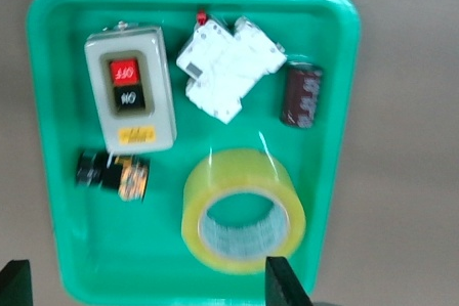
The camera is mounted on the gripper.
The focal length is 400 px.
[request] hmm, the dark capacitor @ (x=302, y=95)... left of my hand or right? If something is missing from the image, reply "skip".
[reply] right
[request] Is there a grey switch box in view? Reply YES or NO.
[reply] YES.
